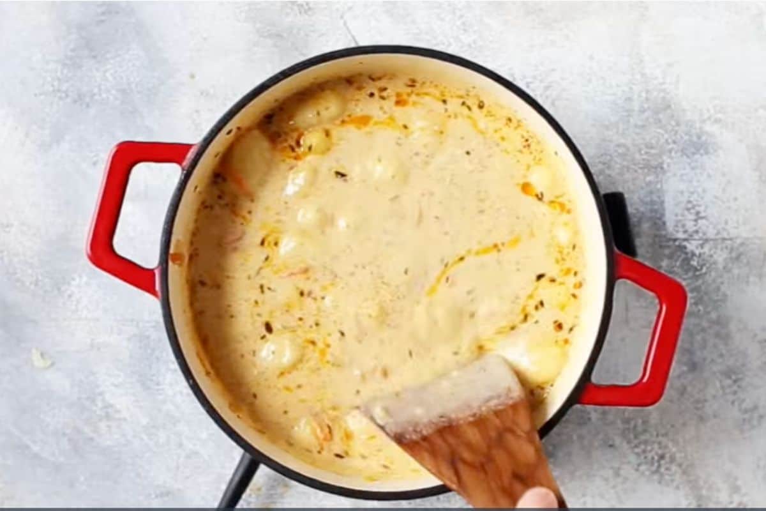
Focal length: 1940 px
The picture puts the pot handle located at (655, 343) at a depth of 1174 millimetres.
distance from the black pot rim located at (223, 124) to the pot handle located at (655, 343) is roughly 292 millimetres
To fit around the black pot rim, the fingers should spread 271 millimetres.
